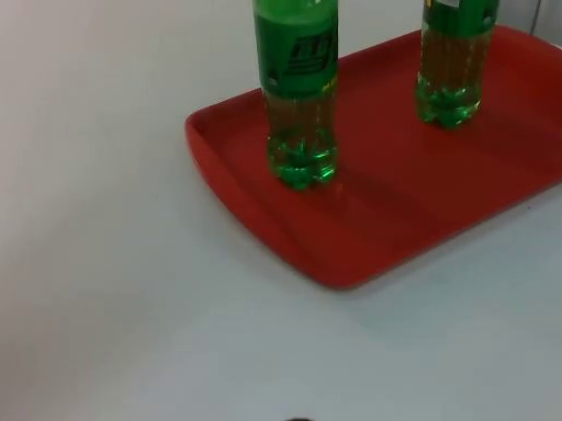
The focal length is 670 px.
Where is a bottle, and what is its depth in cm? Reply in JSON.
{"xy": [296, 30], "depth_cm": 46.6}
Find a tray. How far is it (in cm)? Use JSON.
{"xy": [414, 183], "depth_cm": 58.1}
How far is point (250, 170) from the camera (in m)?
0.595
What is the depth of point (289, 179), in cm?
57.4
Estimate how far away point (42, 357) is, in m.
0.466
